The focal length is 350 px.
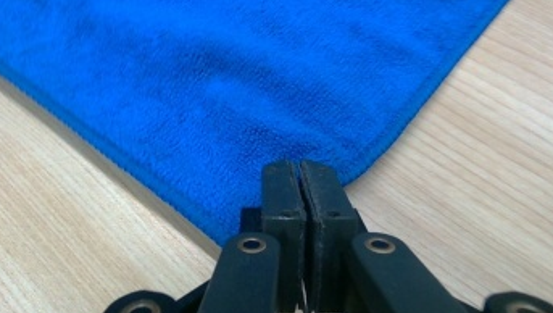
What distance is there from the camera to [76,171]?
0.129m

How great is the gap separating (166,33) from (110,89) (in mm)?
31

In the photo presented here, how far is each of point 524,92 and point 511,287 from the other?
8.3 centimetres

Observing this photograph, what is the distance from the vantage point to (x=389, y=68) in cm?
13.1

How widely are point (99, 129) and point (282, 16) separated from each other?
8.3cm

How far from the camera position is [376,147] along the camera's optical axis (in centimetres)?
11.6

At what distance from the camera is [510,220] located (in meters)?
0.127

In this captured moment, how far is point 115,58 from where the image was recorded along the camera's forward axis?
130 millimetres

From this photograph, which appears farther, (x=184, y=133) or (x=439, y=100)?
(x=439, y=100)

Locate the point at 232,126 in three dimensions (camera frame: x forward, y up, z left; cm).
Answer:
(11.1, 0.9, 1.4)

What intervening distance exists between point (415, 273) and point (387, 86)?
81 millimetres

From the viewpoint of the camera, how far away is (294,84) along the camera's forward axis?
0.395ft

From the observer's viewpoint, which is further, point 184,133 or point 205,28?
point 205,28

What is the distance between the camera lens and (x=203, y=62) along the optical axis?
0.126 meters

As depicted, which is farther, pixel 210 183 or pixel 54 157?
pixel 54 157

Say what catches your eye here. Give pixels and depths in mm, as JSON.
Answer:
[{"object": "cloth", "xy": [229, 52], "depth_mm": 126}]

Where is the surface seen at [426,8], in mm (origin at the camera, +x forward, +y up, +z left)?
(157, 65, -66)

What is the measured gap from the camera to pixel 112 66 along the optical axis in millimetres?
128
